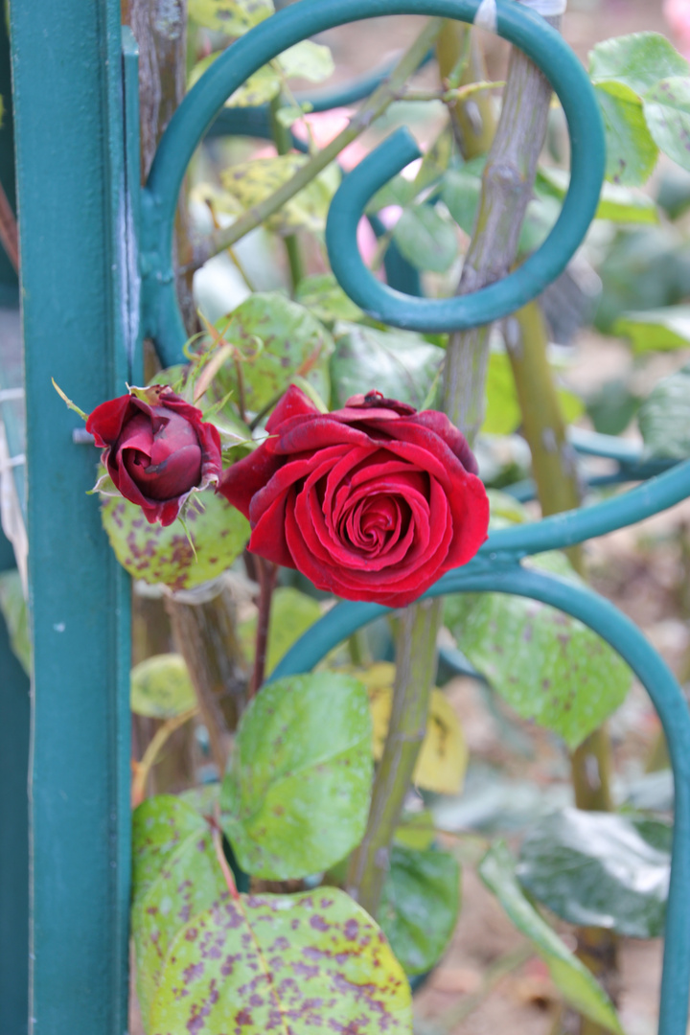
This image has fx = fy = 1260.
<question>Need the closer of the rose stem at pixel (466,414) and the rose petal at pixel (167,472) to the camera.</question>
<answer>The rose petal.</answer>
